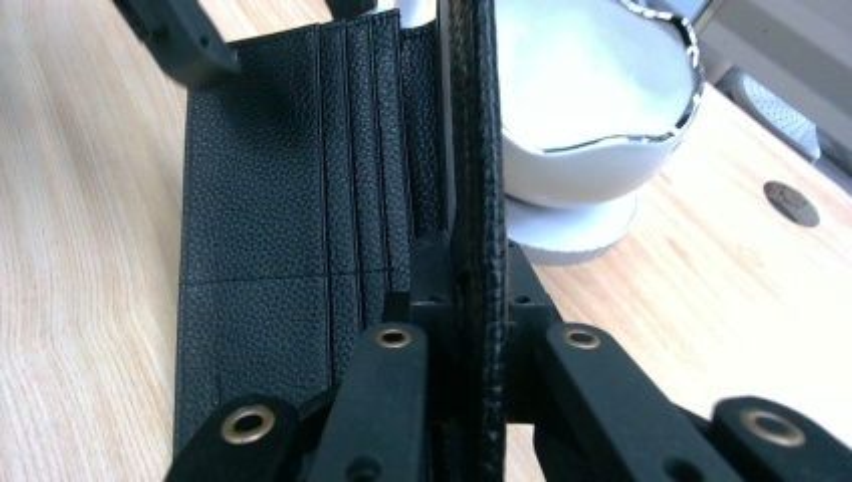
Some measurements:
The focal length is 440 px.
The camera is 19.2 cm above the work surface.
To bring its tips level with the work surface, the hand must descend 10.1 cm.
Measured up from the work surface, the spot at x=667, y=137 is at 9.1 cm.
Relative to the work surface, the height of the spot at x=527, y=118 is 6.9 cm.
